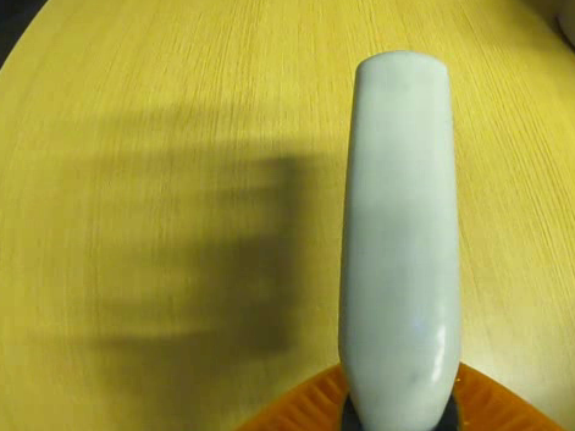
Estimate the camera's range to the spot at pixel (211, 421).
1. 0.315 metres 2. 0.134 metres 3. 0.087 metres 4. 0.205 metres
4
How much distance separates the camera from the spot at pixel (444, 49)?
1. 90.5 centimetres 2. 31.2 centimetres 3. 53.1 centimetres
2
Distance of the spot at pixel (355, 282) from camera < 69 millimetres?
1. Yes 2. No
2
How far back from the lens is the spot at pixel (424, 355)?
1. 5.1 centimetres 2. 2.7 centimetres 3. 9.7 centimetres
3
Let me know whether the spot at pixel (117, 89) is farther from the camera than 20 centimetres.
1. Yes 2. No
1
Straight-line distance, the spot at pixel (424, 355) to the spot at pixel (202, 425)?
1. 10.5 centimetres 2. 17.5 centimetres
2
